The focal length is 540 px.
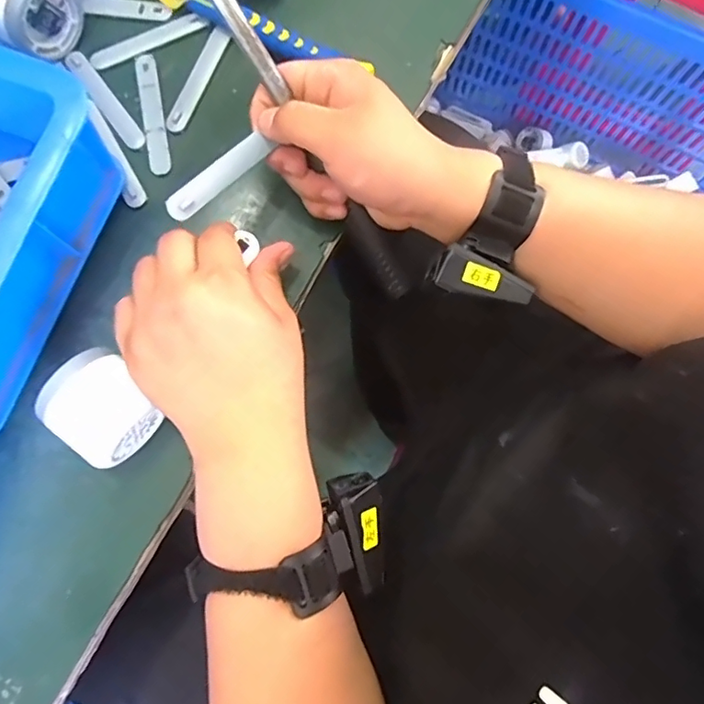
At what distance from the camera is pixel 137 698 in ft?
1.486

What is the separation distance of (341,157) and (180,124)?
0.162 metres

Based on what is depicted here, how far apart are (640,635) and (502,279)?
20.9 centimetres

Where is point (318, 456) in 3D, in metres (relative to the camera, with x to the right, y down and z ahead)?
(-0.066, 0.206, 1.056)

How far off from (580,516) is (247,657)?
194 millimetres

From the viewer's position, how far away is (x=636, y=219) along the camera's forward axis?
1.095ft

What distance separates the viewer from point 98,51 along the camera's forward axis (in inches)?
15.98

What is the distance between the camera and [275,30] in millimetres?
391

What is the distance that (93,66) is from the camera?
1.323ft

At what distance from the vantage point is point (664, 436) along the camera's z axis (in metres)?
0.268

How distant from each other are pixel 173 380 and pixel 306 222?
0.157 m

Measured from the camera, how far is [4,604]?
0.350 meters

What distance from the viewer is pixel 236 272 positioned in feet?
0.937

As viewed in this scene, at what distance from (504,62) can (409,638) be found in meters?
1.053

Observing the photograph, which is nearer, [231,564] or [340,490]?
[231,564]

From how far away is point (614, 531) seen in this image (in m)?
0.257

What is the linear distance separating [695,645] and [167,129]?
42.6 cm

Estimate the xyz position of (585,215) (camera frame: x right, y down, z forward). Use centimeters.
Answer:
(14.6, -8.5, 33.4)

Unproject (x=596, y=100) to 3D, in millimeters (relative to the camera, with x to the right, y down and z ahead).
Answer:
(459, -472, 1004)

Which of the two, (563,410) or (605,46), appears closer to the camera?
(563,410)

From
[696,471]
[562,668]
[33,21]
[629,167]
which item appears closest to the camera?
[562,668]

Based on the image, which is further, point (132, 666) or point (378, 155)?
point (132, 666)

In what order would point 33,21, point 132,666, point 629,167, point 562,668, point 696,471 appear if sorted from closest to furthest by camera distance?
point 562,668
point 696,471
point 33,21
point 132,666
point 629,167
